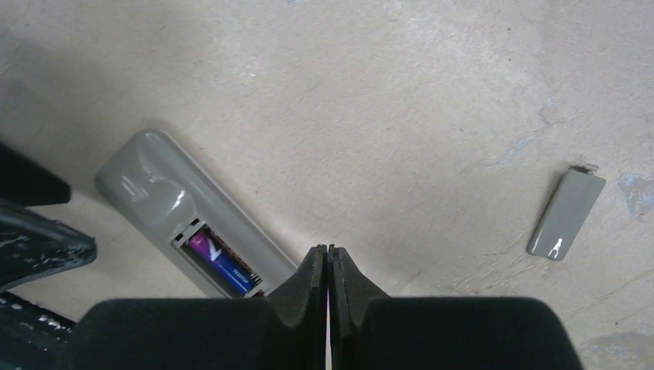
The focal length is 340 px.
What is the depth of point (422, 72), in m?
0.19
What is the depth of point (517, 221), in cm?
20.4
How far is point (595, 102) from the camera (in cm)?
19.1
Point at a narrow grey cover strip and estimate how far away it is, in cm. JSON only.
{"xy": [565, 215], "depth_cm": 19.8}
